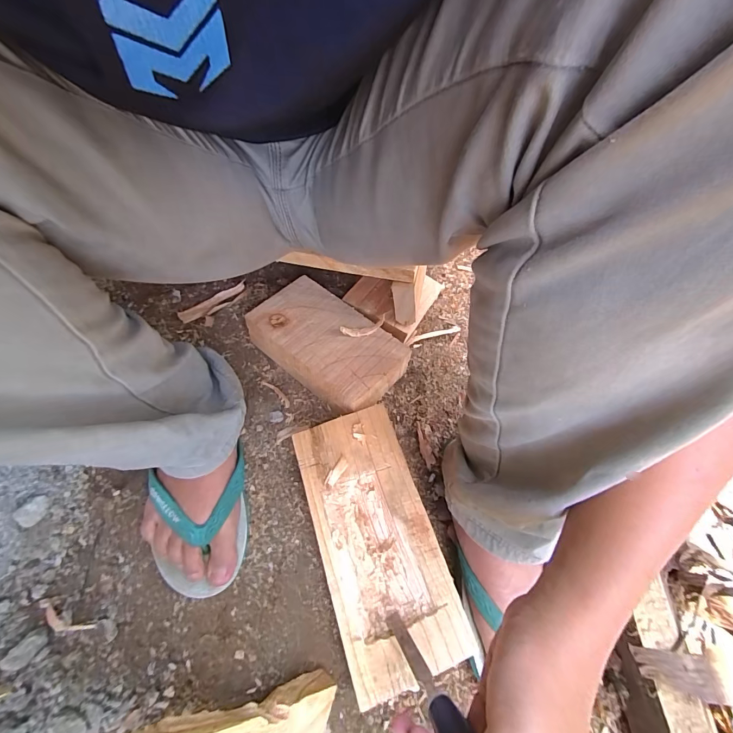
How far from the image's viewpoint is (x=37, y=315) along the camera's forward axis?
0.590 ft

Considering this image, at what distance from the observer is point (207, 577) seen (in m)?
0.376

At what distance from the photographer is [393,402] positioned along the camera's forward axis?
519mm

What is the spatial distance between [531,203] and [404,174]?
0.098 m

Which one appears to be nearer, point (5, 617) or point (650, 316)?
point (650, 316)

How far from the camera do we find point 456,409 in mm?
523

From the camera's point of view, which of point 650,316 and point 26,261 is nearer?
point 650,316

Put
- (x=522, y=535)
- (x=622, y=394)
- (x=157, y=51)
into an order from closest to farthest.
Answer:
(x=157, y=51) → (x=622, y=394) → (x=522, y=535)

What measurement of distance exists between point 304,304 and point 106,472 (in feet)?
1.059

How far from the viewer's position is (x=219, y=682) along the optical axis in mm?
355

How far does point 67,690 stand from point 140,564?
0.340ft

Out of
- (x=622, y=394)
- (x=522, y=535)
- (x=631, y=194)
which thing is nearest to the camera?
(x=631, y=194)

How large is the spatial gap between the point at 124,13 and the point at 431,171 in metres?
0.131

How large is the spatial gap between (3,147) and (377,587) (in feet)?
1.370

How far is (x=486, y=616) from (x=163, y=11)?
47.6 centimetres

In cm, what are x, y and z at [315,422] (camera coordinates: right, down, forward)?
(-6.9, 7.6, 49.1)

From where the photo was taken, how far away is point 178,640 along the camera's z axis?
1.201 feet

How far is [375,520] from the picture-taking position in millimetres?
398

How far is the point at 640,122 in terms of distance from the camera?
0.092 m

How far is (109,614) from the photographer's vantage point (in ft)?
1.209

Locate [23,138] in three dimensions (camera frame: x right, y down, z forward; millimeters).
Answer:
(-153, -101, 158)

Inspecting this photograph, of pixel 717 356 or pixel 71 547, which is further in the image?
pixel 71 547

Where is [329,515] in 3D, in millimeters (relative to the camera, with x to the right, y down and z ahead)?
(-40, 161, 395)
